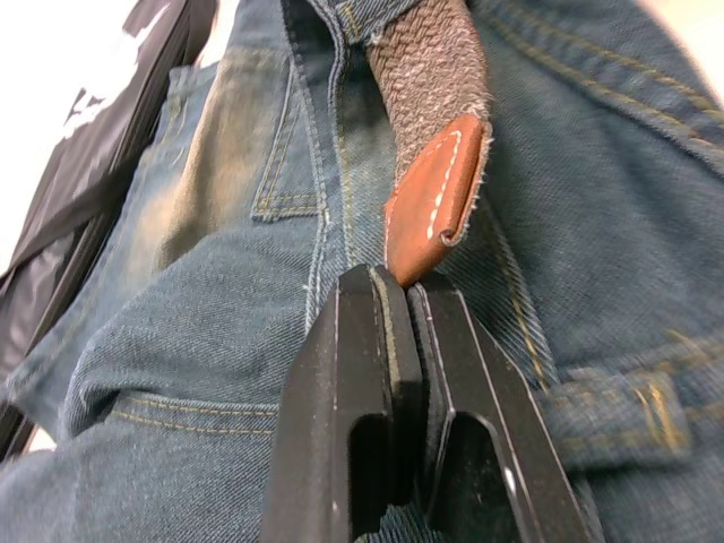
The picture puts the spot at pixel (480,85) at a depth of 3.4 inches.
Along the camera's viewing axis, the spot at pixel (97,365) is 4.7 inches out.
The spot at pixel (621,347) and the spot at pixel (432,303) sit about 1.8 inches from each other.
